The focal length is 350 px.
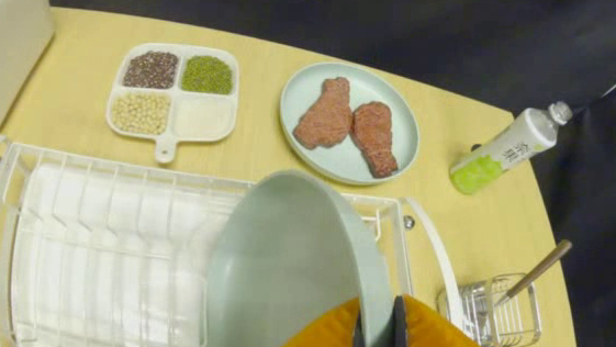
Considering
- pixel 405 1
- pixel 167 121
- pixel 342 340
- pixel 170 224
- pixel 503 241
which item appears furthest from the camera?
pixel 405 1

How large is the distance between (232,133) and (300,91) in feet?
0.431

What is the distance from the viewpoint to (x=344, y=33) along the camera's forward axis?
63.0 centimetres

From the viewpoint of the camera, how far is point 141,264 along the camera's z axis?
1.040 feet

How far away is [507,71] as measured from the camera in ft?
2.284

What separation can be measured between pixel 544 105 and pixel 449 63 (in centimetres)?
36.2

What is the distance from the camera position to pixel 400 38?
636mm

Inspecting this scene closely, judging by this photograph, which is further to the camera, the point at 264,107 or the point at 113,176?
the point at 264,107

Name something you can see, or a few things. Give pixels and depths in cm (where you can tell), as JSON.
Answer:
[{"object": "wooden table", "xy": [79, 76]}, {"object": "bottle", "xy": [507, 148], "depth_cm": 40.9}, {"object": "white wire dish rack", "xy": [89, 275]}, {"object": "small wire basket", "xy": [500, 320]}, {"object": "spoon", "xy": [537, 271], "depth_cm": 30.8}, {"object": "pale grey-green plate", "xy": [283, 275]}]

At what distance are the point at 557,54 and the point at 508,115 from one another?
215mm

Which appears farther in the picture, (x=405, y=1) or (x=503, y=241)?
(x=405, y=1)

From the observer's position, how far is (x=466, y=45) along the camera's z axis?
0.638 meters

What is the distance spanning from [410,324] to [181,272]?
274mm

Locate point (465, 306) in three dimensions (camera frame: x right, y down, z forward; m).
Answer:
(0.182, 0.190, 0.372)

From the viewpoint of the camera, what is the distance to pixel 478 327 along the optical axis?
0.356m

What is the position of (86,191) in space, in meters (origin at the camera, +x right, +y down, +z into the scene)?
(-0.250, 0.025, 0.334)

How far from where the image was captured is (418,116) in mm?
592

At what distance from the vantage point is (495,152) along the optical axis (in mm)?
428
